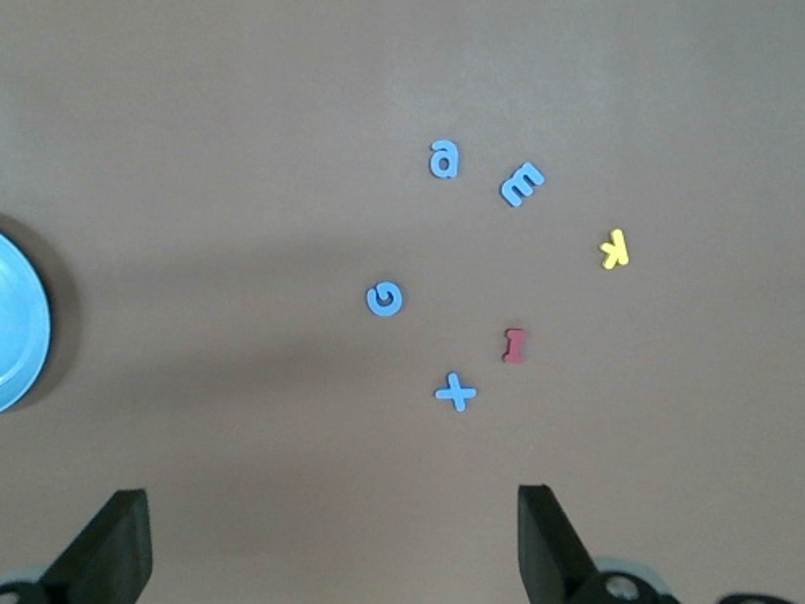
Question: Which way should you move, and how far in each direction, so you point directly at the small blue letter seen at (446,153)?
A) 77 mm right; 116 mm down
B) 77 mm left; 116 mm down
C) 77 mm right; 116 mm up
D) 77 mm left; 116 mm up
Answer: C

Question: How far should the end effector advance along its axis to be level with the small blue letter seen at (446,153)?
A) 1743 mm
B) 3586 mm
C) 412 mm
D) 847 mm
Answer: C

